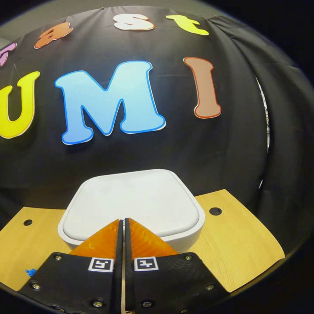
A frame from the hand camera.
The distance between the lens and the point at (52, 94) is 0.341 metres.
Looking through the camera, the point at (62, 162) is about 0.424 metres away.
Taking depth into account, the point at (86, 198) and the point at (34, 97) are 0.487 metres apart.
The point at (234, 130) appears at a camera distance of 0.550 metres.
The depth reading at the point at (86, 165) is 0.443 metres.
